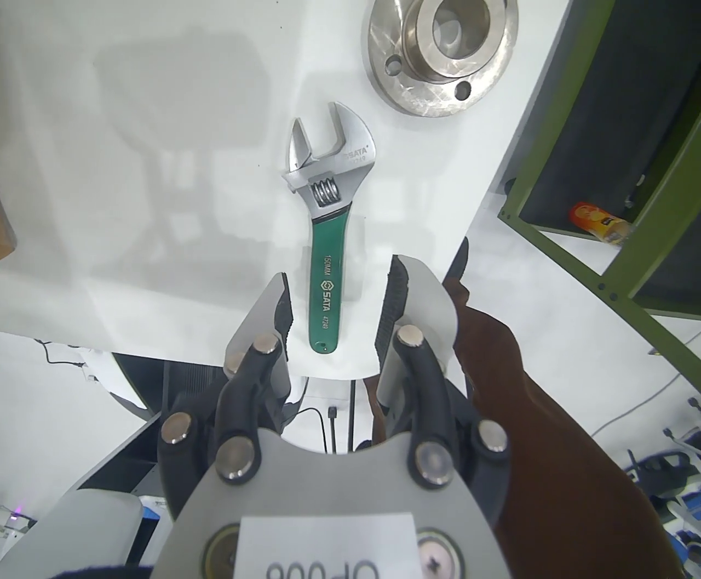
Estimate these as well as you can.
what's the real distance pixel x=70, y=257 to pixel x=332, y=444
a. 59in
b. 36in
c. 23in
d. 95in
a
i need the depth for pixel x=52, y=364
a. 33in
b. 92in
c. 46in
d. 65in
c
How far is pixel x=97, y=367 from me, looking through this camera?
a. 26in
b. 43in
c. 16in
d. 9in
a
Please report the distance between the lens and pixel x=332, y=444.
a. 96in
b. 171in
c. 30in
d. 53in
d
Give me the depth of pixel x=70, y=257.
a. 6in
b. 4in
a
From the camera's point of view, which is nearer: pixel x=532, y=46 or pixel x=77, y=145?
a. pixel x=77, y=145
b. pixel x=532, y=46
b
